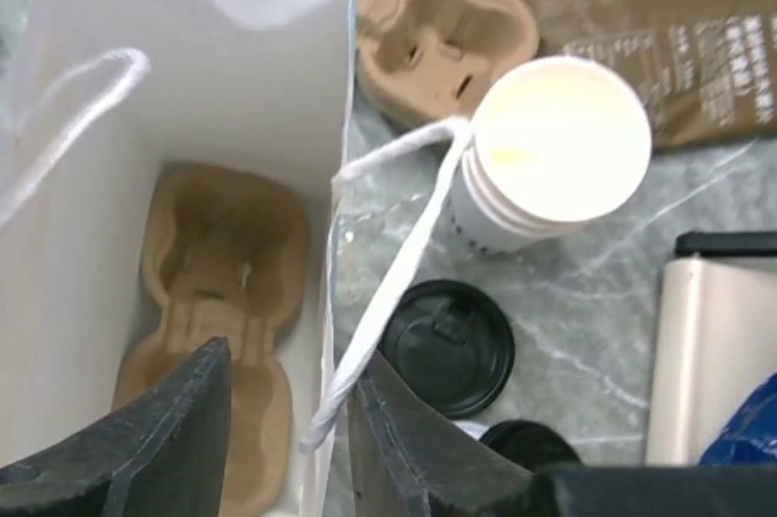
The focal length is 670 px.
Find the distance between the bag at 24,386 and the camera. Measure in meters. Looks like 0.238 m.
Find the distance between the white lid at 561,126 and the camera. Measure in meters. Looks like 0.344 m.
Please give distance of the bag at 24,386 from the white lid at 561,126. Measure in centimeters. Estimated: 28.0 cm.
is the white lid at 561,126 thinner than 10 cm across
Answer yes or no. yes
